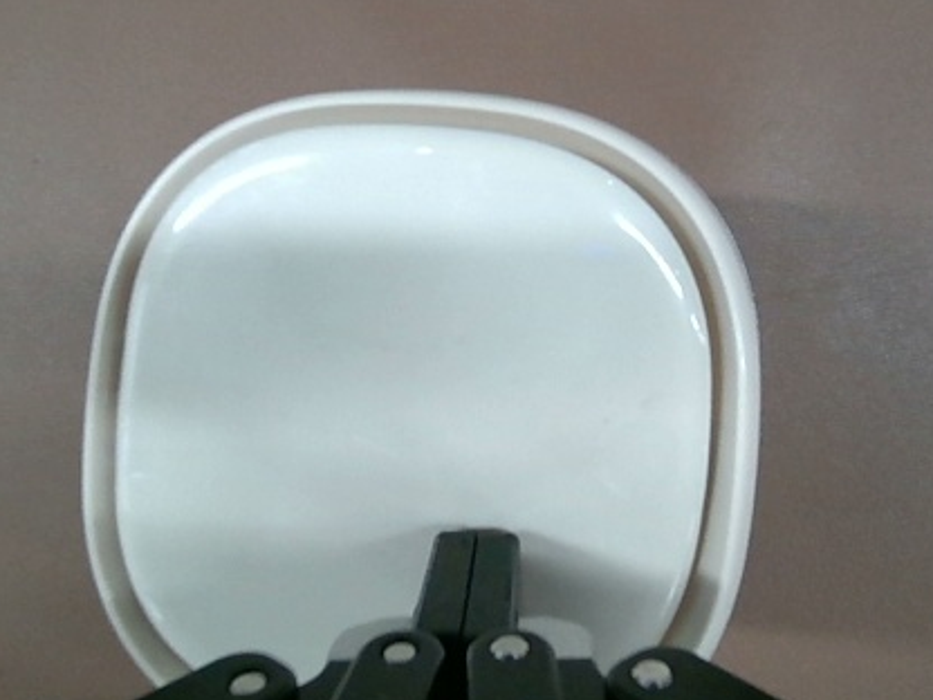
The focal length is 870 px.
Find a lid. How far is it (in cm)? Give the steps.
Position in the image: (402, 319)
Opposite edges: (91, 392), (757, 371)
Size in pixels = √((757 - 91)² + (392 - 371)²) = 666 px
Physical size ≈ 13.3 cm
Depth = focal length · physical size / size in pixels = 870 · 13.3 / 666 = 17.4 cm
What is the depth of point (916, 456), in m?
0.28
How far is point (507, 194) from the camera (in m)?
0.16
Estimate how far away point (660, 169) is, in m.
0.17
